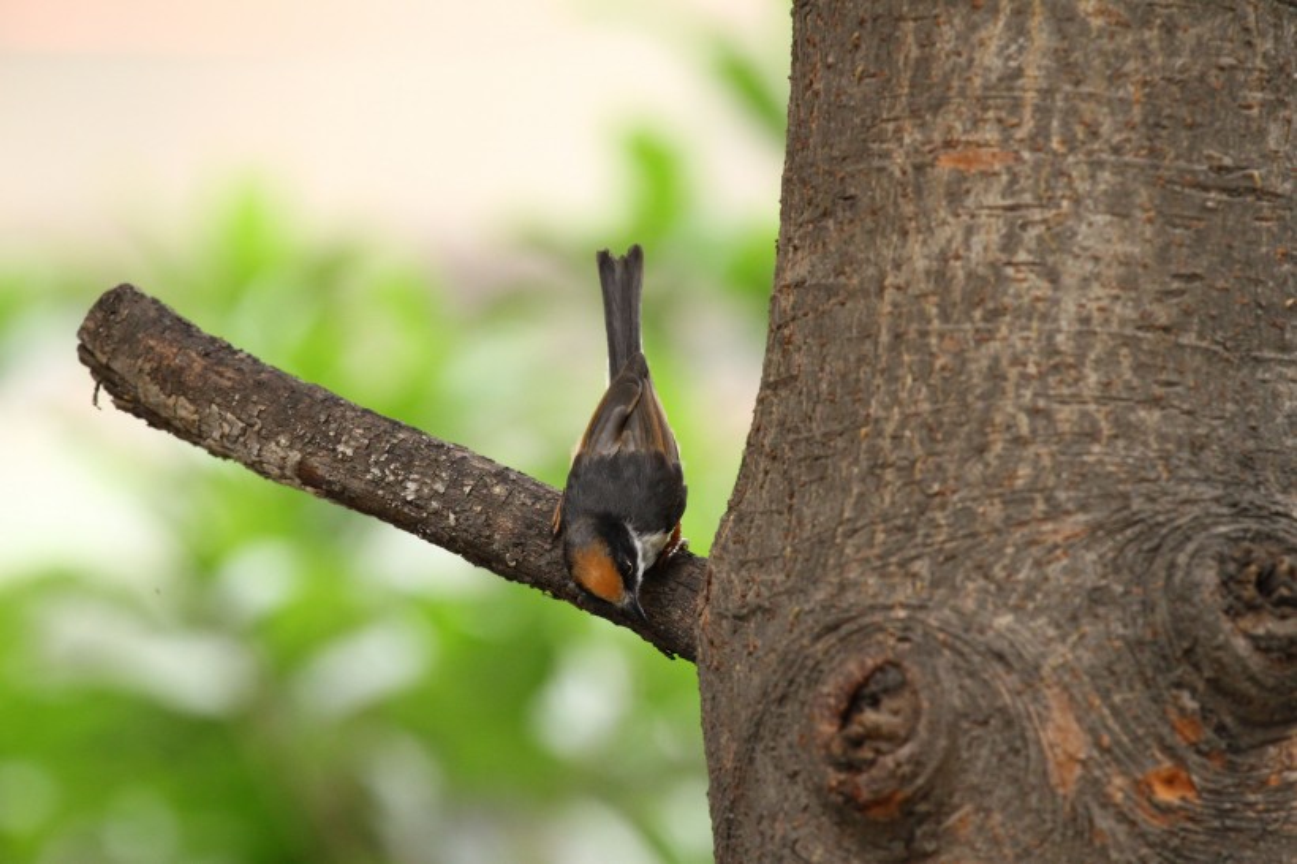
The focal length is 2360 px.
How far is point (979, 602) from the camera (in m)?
0.333
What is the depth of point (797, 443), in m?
0.352
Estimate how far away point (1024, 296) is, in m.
0.340
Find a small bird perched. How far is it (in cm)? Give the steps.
Position in the image: (623, 461)
Edges: (617, 603), (633, 246)
Apparent size = √((633 - 617)² + (603 - 246)²) = 357 px
Physical size ≈ 9.5 cm
Distance = focal length × physical size / apparent size = 2360 × 9.5 / 357 = 62.8 cm
